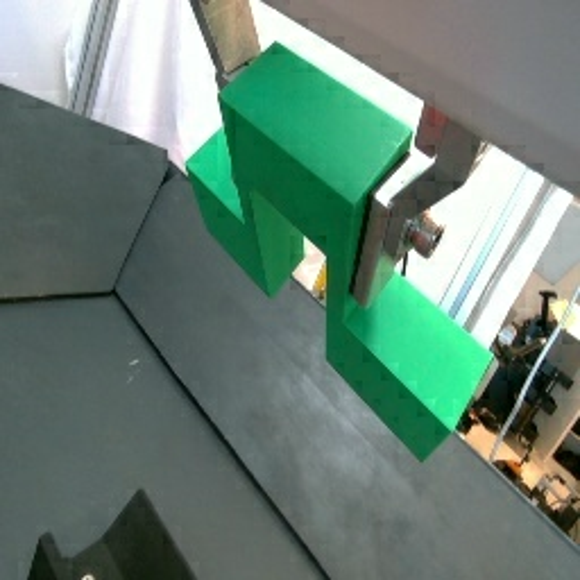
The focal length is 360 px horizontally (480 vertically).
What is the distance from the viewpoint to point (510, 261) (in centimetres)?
76.5

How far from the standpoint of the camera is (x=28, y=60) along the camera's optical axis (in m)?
0.83

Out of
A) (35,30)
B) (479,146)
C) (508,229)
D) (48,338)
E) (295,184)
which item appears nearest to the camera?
(479,146)

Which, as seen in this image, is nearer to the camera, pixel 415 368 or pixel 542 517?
pixel 415 368

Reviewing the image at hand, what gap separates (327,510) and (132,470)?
0.716 feet

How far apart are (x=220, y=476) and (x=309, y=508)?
0.11m

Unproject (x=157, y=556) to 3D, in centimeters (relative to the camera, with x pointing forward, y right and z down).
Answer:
(28.4, -10.1, 16.0)

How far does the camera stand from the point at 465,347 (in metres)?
0.14

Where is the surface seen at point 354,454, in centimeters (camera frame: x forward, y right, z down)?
(43.6, 8.8, 15.0)

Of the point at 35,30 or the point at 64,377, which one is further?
the point at 35,30

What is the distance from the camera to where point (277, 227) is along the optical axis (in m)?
0.17

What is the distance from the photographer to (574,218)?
2.04 metres

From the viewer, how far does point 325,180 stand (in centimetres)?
10.5

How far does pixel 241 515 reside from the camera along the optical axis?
15.36 inches

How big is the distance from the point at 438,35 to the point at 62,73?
1119 millimetres

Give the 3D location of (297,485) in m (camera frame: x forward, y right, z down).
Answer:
(0.423, 0.018, 0.174)

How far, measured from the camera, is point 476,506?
40.7 centimetres

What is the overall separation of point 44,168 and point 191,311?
0.24 metres

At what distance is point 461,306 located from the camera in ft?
2.55

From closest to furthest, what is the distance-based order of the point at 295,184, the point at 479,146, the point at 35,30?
the point at 479,146 < the point at 295,184 < the point at 35,30

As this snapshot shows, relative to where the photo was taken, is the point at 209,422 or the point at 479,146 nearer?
the point at 479,146

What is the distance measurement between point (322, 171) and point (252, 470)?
14.96 inches

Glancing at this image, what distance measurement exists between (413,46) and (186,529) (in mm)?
369
